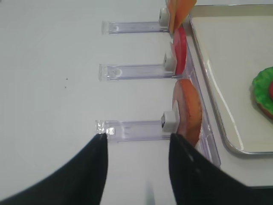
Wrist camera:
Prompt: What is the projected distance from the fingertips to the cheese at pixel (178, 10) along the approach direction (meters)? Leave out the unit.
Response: 0.370

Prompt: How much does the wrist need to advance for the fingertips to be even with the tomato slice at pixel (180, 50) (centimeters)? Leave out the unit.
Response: 24.6

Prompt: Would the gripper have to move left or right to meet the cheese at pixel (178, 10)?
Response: right

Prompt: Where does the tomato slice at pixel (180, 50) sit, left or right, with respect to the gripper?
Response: right

